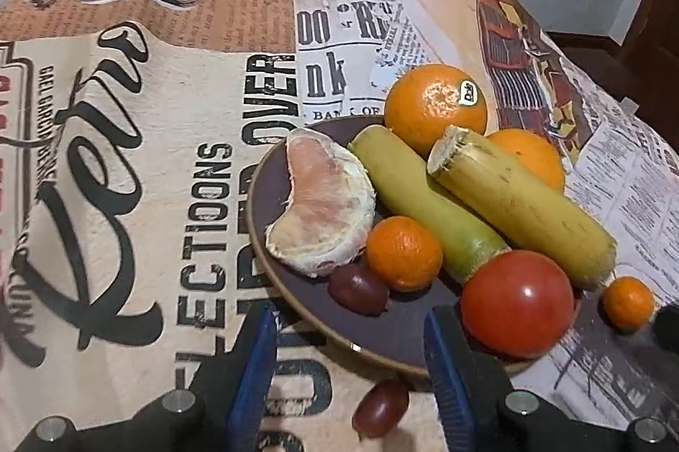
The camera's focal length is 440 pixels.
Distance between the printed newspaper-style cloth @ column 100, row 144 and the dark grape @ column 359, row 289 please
18.9 centimeters

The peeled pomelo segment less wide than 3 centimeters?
no

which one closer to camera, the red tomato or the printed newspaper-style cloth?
the red tomato

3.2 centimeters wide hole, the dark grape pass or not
yes

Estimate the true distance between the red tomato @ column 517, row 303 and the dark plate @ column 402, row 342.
5.4 centimeters

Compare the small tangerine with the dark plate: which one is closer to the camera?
the dark plate

